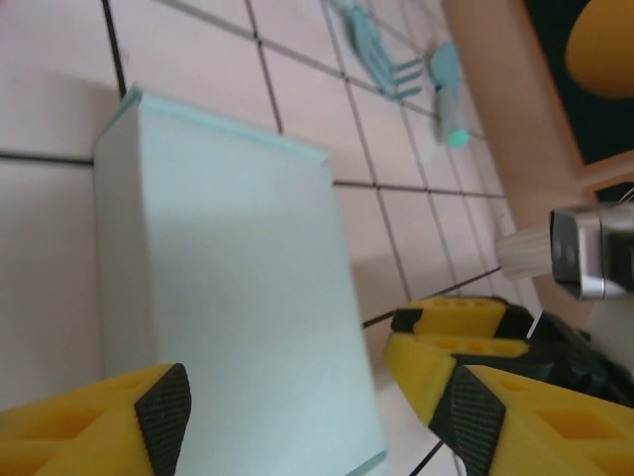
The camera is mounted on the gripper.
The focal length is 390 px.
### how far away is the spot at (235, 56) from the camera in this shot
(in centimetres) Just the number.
24.0

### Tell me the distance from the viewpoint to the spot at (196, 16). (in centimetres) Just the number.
22.4

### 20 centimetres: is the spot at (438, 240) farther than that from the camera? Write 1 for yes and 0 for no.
1

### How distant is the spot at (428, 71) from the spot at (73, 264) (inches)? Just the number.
19.6

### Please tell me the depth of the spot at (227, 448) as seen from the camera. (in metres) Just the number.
0.123

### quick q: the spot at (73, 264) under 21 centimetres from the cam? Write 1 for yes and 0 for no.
1

